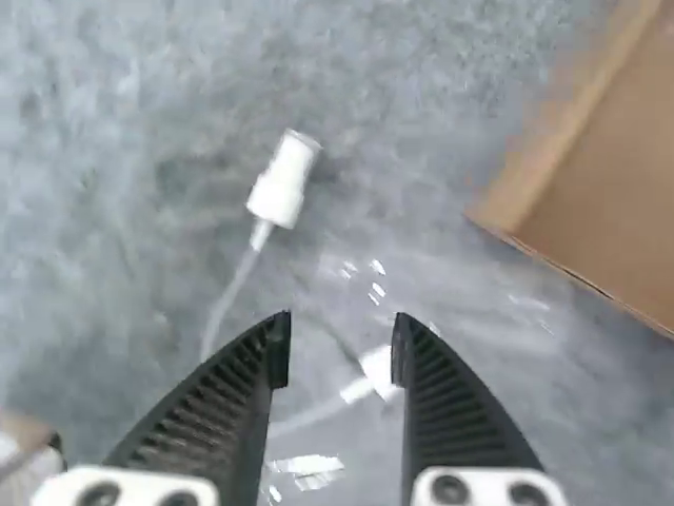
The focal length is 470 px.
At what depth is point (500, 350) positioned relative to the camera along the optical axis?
0.791ft

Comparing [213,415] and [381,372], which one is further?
[381,372]

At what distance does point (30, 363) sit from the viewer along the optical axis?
0.248 metres

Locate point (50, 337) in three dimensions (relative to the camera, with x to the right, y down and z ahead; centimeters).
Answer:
(-15.2, 4.3, 24.5)

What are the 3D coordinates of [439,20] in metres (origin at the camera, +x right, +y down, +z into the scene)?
(0.041, -0.103, 0.211)

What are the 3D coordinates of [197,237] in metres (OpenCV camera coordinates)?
(-0.073, -0.008, 0.232)

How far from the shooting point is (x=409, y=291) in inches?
9.25

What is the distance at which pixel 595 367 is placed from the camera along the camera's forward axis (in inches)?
9.49

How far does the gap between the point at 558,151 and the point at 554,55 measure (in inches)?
1.67

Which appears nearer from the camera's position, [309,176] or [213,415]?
[213,415]

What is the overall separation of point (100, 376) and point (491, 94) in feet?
0.784

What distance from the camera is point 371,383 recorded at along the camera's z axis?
0.244 m

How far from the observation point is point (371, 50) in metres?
0.214

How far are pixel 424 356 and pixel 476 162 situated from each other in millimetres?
134

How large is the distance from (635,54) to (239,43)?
178 mm

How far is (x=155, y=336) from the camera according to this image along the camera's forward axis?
0.243 meters

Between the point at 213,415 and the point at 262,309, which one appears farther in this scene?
the point at 262,309

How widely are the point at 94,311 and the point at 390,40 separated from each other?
0.195 meters

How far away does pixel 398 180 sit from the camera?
0.224 metres

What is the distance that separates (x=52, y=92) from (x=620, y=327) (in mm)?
295

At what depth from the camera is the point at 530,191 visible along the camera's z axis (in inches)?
8.91
